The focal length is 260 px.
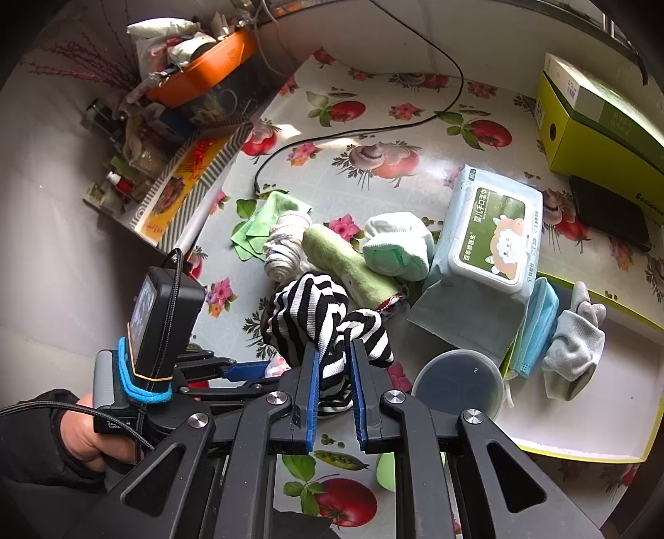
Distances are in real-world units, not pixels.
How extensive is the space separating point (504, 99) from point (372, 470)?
0.58 m

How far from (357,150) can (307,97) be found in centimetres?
19.1

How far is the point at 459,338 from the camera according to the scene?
0.19 metres

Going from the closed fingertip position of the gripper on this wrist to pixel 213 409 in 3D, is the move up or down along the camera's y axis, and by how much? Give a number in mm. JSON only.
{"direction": "down", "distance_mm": 50}

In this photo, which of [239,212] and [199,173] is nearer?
[239,212]

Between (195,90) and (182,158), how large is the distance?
221 mm

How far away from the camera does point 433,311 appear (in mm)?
201

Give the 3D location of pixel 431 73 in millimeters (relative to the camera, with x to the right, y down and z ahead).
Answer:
(192, -401, 340)

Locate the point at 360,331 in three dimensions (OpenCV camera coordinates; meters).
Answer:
(0.014, 0.024, 0.123)

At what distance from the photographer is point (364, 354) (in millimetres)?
108

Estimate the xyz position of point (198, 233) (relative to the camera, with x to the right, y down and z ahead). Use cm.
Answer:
(-25.3, -9.3, 43.4)

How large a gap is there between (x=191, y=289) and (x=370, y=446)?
120 mm

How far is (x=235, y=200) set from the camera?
386mm

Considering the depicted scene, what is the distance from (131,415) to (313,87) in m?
0.55

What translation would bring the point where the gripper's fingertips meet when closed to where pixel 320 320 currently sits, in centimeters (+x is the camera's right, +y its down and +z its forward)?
(-0.6, -1.8, -1.2)

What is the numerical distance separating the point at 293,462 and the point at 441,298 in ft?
0.74

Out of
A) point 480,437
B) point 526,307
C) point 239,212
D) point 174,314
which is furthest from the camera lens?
point 239,212

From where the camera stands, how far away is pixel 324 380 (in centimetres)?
10.7

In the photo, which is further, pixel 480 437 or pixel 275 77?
pixel 275 77

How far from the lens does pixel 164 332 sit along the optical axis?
0.391ft

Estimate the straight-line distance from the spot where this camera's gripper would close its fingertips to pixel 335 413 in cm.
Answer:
12.7

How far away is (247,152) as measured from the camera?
0.39 m

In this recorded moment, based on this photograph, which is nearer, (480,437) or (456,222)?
(480,437)

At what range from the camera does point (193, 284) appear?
0.445ft

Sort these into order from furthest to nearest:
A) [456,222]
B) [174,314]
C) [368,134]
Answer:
[368,134], [456,222], [174,314]

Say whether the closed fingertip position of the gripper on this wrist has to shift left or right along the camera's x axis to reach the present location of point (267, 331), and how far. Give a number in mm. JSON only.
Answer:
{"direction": "left", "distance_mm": 37}

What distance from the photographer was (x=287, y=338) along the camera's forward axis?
0.420 feet
